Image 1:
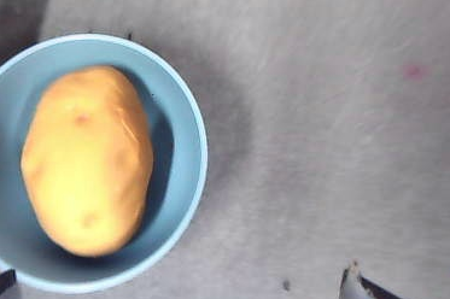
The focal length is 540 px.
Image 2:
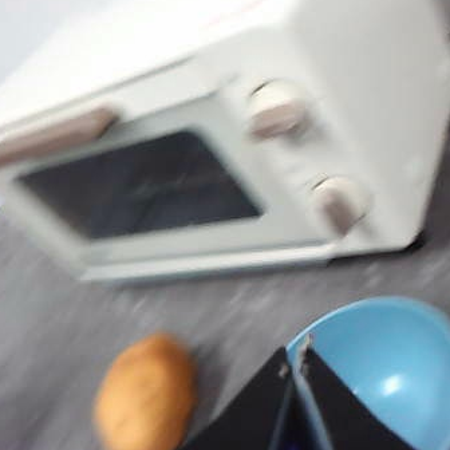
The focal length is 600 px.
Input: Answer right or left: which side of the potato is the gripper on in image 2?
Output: right
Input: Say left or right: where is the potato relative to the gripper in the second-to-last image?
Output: left
